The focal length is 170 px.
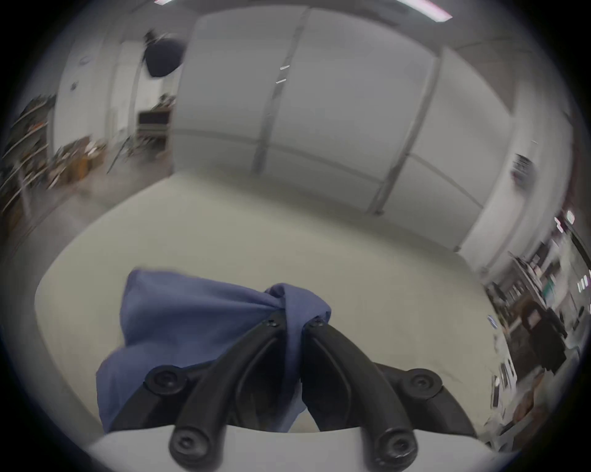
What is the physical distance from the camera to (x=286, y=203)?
2.796 ft

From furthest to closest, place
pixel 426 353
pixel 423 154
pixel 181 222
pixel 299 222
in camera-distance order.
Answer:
pixel 423 154, pixel 299 222, pixel 181 222, pixel 426 353

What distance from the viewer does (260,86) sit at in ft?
3.253

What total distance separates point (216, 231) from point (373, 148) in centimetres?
120.1

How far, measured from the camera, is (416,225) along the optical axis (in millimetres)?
1318

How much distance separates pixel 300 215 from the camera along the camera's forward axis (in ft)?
2.580

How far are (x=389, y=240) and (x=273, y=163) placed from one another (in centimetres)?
103.2

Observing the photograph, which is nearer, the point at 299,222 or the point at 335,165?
the point at 299,222

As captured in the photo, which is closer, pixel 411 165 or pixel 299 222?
pixel 299 222

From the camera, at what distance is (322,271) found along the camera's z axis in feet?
1.707

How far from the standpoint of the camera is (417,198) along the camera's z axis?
1204mm

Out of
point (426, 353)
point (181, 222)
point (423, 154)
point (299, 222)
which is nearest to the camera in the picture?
point (426, 353)

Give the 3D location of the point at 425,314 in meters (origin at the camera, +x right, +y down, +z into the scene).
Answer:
(0.462, 0.276, 0.469)

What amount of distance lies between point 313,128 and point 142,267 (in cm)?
129.6

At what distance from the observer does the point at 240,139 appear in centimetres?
125.2

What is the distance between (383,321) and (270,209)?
23.63 inches

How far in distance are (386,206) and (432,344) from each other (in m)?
1.160

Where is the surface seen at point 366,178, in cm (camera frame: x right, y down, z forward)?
(54.7, -45.7, 124.1)

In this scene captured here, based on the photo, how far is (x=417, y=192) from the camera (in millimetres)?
1179

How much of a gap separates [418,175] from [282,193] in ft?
3.546

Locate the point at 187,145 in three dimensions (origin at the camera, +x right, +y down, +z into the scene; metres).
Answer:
(-1.060, -0.892, 1.347)

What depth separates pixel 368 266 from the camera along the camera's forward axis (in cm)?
60.8
